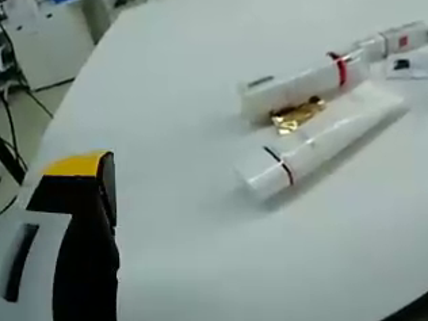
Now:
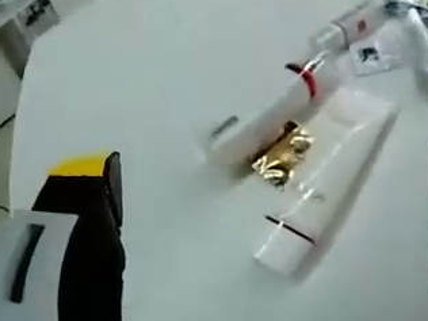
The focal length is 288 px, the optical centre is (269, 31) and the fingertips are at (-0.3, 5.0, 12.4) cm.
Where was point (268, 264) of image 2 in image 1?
[250, 183]
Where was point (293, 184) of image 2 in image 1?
[297, 133]
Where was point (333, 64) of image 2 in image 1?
[368, 65]
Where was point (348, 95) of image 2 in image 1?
[371, 87]
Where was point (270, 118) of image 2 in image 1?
[299, 85]
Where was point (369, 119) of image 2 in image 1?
[380, 105]
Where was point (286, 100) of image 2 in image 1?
[317, 76]
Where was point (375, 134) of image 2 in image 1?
[382, 116]
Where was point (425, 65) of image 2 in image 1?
out of view
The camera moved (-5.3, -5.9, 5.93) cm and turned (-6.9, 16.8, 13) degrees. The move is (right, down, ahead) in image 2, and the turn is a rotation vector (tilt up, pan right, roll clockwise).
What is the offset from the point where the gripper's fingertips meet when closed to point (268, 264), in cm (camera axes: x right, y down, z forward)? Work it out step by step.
In image 1: (250, 183)
Lens distortion: too large to triangulate
Estimated depth ≈ 15.3 cm
Right of the camera ≈ 0.0 cm
Down from the camera ≈ 16.3 cm
From the fingertips = (right, down, depth) - fingertips = (0.0, 16.3, 15.3) - (-0.3, 5.0, 12.4) = (0.3, 11.3, 2.9) cm
Between the fingers? no
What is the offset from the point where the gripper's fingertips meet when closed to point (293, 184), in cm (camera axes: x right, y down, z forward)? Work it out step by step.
In image 1: (297, 133)
Lens distortion: too large to triangulate
Estimated depth ≈ 20.4 cm
Right of the camera ≈ 1.9 cm
Down from the camera ≈ 12.1 cm
From the fingertips = (right, down, depth) - fingertips = (1.9, 12.1, 20.4) - (-0.3, 5.0, 12.4) = (2.2, 7.1, 8.0) cm
Between the fingers? no
